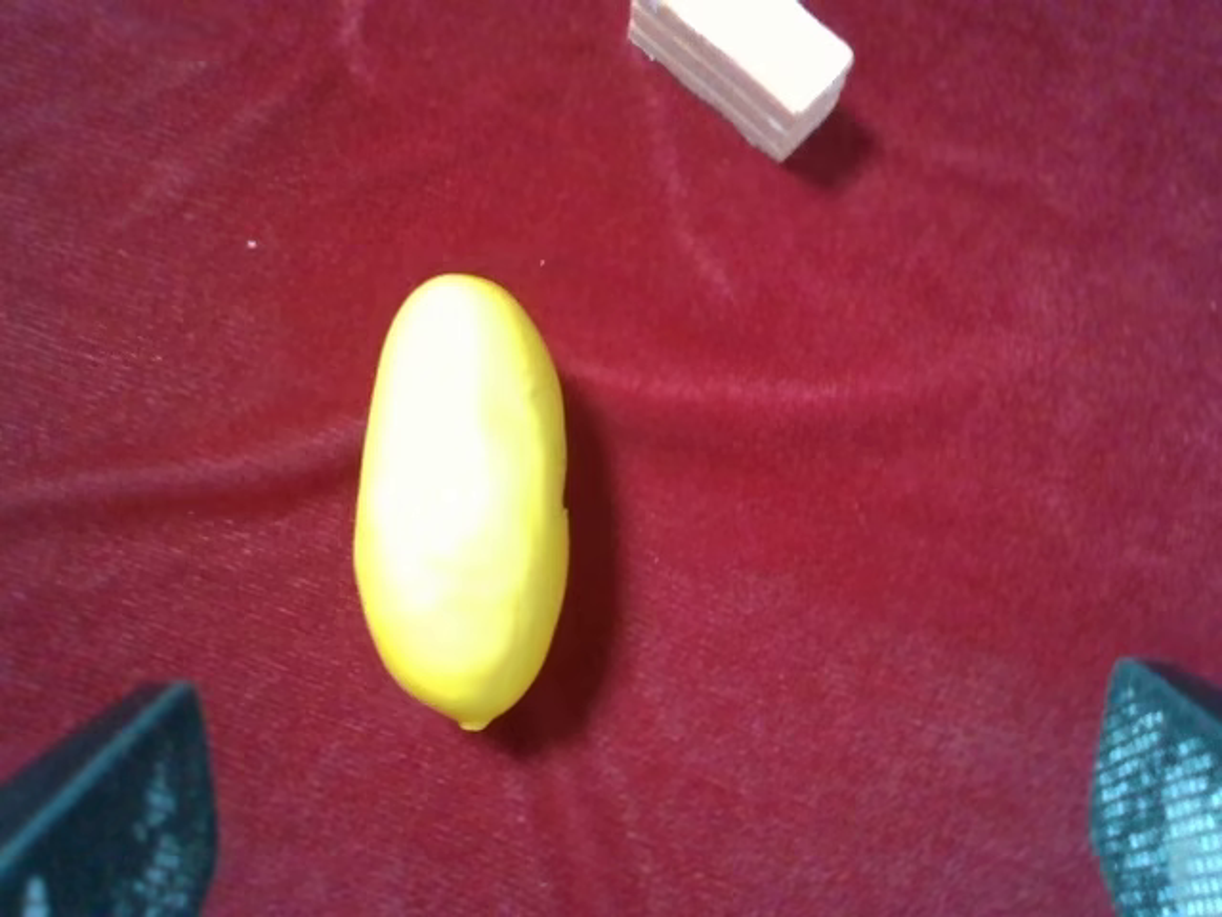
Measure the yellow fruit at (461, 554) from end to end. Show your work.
True size ~ 12.0 cm
Edges: (461, 276), (461, 725)
Size in the image = 725 - 276 = 449 px
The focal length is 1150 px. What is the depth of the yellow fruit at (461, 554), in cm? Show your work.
Distance from the camera = focal length * true size / size in the image = 1150 * 12.0 / 449 = 30.7 cm
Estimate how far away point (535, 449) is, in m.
0.30
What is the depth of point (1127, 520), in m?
0.35
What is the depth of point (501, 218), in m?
0.37
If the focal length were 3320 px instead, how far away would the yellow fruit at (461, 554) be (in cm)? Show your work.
Distance from the camera = focal length * true size / size in the image = 3320 * 12.0 / 449 = 88.7 cm
